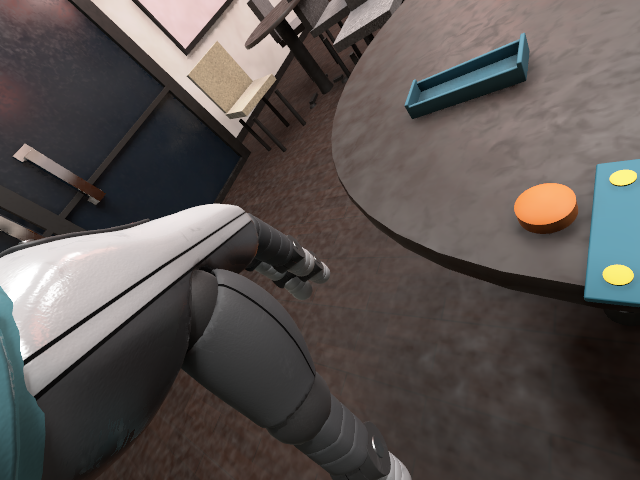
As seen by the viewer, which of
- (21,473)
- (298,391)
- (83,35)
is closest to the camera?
(21,473)

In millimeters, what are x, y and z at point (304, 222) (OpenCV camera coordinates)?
(-102, -115, 2107)

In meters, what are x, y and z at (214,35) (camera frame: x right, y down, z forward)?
(-1.240, -2.403, 3.765)

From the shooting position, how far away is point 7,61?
2183mm

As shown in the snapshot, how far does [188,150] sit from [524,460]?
320.0 centimetres

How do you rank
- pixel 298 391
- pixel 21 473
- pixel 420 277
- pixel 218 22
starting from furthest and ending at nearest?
pixel 218 22, pixel 420 277, pixel 298 391, pixel 21 473

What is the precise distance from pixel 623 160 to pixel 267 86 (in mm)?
2748

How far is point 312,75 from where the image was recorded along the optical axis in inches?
118.06

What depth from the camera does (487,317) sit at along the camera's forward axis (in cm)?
108.5

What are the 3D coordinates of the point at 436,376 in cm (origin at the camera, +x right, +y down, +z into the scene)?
(39.4, 46.2, 108.4)

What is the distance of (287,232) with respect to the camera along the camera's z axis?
7.119ft

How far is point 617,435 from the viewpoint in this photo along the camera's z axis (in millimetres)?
762

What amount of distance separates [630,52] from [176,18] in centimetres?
414.3

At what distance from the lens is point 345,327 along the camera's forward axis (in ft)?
4.701

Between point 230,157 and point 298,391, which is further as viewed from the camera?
point 230,157

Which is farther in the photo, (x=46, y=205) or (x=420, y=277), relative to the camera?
(x=46, y=205)

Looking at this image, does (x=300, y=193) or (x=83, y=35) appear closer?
(x=300, y=193)

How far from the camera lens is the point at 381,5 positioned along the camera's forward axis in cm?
189.1

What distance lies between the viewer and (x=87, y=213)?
8.086ft

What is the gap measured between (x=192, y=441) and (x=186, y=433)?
8.3cm

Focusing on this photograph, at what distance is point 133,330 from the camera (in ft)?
0.192

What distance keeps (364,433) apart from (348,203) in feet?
6.041

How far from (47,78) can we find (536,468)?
3438 mm
